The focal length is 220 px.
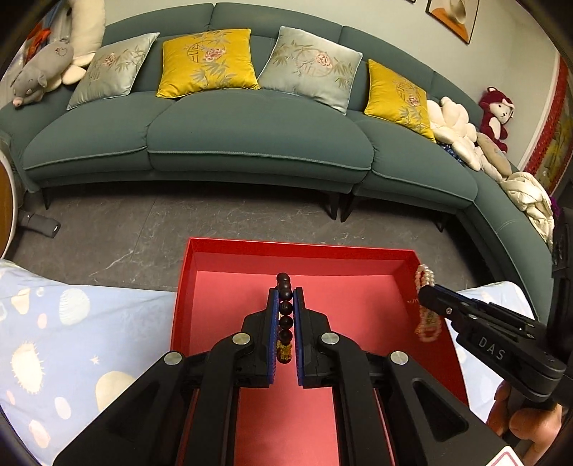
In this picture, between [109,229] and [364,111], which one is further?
[364,111]

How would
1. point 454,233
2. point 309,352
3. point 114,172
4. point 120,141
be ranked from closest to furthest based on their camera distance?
point 309,352 → point 120,141 → point 114,172 → point 454,233

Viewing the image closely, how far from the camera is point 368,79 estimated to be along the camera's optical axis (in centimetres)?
86.5

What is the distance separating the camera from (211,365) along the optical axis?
0.059 meters

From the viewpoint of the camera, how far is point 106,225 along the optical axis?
0.651 metres

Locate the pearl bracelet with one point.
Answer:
(424,276)

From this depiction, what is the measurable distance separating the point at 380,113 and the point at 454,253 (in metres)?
0.837

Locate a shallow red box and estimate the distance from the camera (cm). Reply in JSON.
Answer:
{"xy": [229, 280], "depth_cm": 21.1}

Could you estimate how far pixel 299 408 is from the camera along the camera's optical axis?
0.144 metres

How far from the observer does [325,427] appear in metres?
0.135

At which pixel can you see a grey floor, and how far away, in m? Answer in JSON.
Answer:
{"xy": [143, 229], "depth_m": 0.684}

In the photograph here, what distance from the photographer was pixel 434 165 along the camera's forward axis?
712 mm

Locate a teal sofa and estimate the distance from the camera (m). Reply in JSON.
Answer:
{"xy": [251, 136], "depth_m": 0.551}

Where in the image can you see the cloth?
[90, 323]

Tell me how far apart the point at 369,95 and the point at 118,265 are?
1.268 meters

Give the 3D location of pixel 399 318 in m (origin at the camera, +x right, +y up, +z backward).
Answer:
(0.127, -0.089, -0.220)

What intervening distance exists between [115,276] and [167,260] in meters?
0.192

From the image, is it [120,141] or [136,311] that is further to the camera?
[120,141]

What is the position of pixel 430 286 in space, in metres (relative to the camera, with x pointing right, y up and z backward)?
(0.119, -0.038, -0.155)

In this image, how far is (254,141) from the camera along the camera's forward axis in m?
0.555

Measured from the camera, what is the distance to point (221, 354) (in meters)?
0.065

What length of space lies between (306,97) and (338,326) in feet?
3.007

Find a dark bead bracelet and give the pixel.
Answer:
(285, 320)
